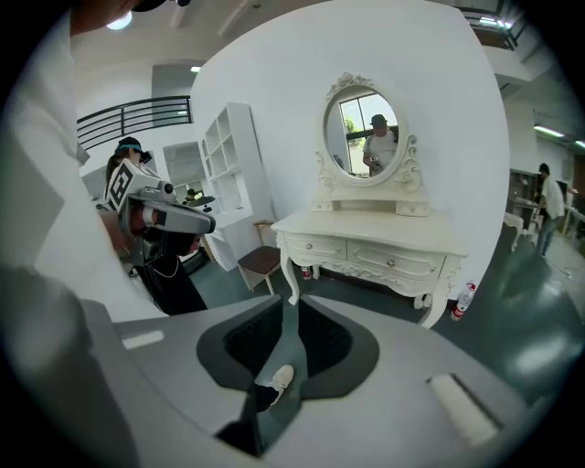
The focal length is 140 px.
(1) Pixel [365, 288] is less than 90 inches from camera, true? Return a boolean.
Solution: true
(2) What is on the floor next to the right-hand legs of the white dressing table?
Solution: A clear plastic bottle with a red label is on the floor next to them.
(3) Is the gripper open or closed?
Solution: It is open.
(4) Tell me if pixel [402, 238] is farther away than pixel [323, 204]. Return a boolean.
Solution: false
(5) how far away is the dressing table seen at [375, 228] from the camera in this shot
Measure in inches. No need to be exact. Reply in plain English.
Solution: The distance from the camera to the dressing table seen at [375, 228] is 22 inches.
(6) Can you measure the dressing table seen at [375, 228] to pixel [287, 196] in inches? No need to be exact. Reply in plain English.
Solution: The 3D distance between the dressing table seen at [375, 228] and pixel [287, 196] comes to 38 inches.
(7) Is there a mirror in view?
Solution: Yes, there is.
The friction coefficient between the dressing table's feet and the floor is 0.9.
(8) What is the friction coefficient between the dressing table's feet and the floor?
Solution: The friction coefficient is 0.9.
